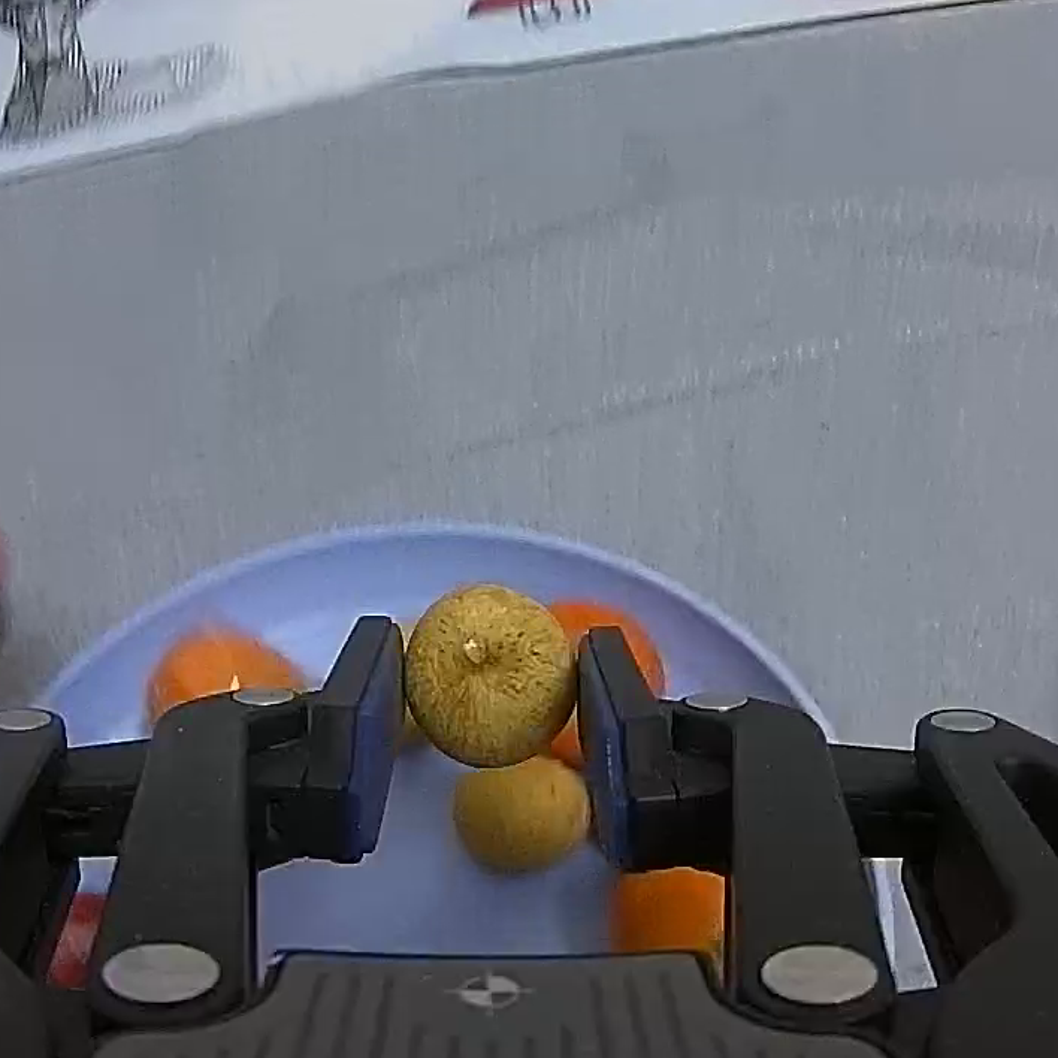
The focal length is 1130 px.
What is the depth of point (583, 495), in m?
0.309
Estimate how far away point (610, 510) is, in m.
0.303
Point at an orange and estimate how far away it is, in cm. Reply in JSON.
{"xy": [200, 664], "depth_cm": 23.8}
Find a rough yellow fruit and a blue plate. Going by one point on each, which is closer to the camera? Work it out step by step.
Rough yellow fruit: at (490, 683), depth ≈ 13.2 cm
Blue plate: at (416, 900), depth ≈ 22.7 cm
Comparison: 13.2 < 22.7
Answer: rough yellow fruit
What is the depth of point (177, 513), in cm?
32.2
